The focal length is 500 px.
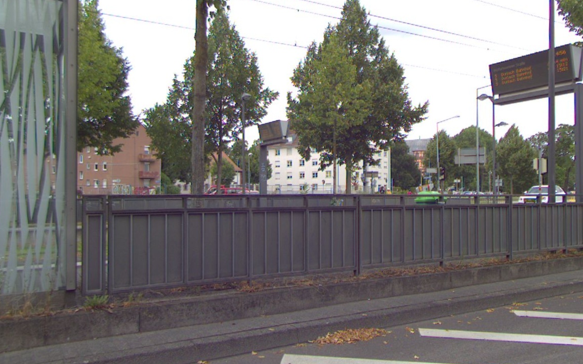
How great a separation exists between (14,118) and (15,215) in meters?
0.77

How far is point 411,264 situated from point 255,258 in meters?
2.29

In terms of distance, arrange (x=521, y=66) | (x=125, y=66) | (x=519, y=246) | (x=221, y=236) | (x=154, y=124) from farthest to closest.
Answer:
(x=154, y=124) > (x=125, y=66) > (x=521, y=66) > (x=519, y=246) > (x=221, y=236)

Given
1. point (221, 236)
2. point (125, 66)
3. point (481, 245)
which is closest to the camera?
point (221, 236)

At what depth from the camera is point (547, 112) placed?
819 cm

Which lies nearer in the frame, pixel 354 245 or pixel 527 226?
pixel 354 245

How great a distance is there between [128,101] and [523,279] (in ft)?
75.1

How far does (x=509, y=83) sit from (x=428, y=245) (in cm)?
481

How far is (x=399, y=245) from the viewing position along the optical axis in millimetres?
6311

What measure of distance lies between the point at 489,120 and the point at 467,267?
70.2 ft

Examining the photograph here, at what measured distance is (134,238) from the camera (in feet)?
15.2

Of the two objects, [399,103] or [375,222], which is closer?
[375,222]

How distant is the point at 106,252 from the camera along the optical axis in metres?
4.49

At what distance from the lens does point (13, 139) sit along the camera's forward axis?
4.10 m

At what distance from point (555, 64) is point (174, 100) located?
76.5 feet

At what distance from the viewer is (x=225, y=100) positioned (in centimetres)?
2935

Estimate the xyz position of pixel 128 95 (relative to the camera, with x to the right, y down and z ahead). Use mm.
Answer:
(-9484, -4809, 28873)

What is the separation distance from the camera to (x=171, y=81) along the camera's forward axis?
29.5m

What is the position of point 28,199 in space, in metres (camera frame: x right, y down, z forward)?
(-2.24, 0.14, 4.22)

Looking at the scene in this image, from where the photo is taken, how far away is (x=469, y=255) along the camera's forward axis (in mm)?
7356

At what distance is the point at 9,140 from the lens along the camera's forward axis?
4117 millimetres

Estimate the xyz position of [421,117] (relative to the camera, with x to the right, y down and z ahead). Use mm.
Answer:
(9583, -4630, 36908)

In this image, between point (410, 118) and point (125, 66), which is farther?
point (410, 118)
